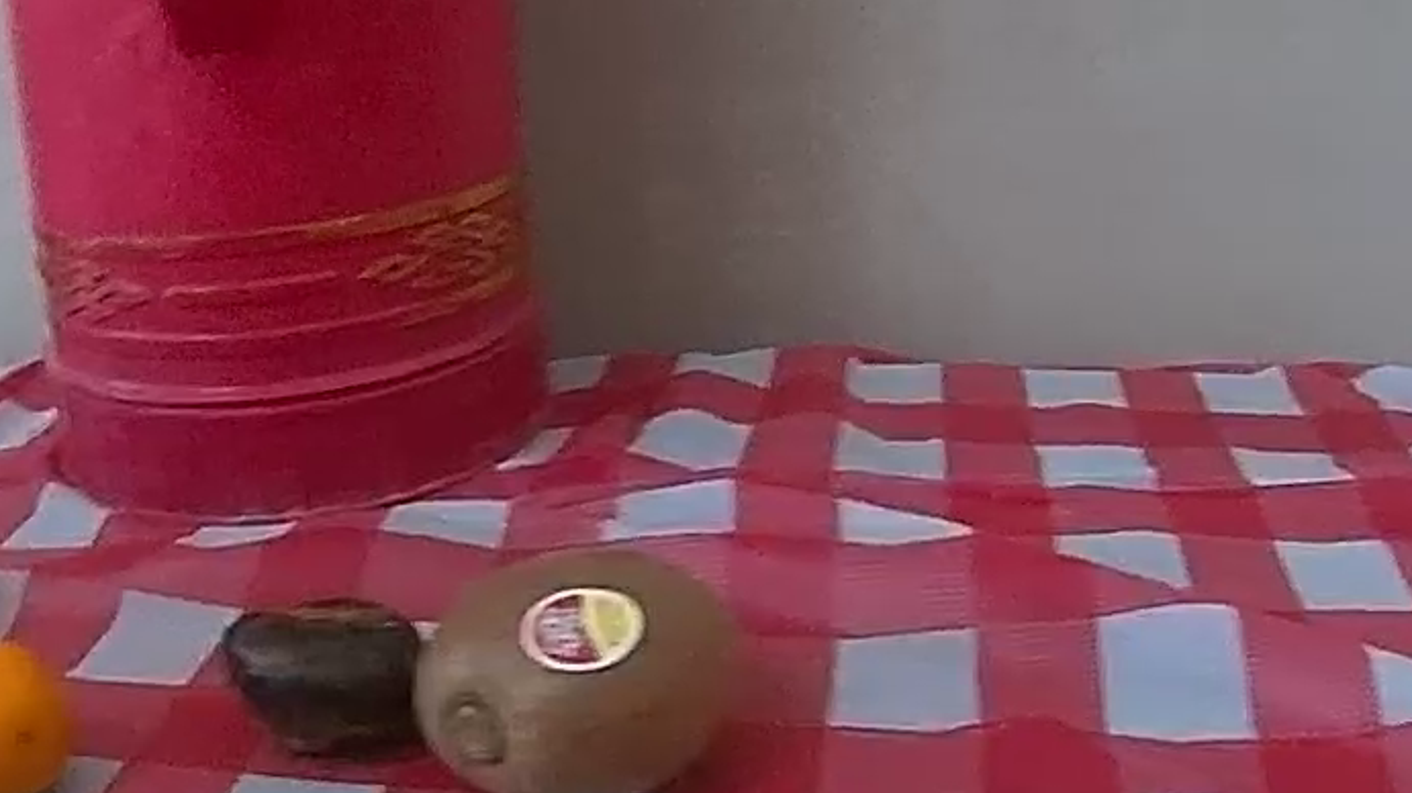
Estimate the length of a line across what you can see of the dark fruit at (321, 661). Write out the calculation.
Actual span ≈ 3.0 cm
Endpoints: (321, 603), (321, 759)
Span in pixels = 759 - 603 = 156 px
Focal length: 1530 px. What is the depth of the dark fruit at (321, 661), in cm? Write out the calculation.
Distance = focal length · actual span / span in pixels = 1530 · 3.0 / 156 = 29.4 cm
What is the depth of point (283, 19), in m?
0.347
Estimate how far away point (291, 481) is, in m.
0.391
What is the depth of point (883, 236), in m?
0.495
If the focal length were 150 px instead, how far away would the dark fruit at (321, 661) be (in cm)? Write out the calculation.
Distance = focal length · actual span / span in pixels = 150 · 3.0 / 156 = 2.9 cm
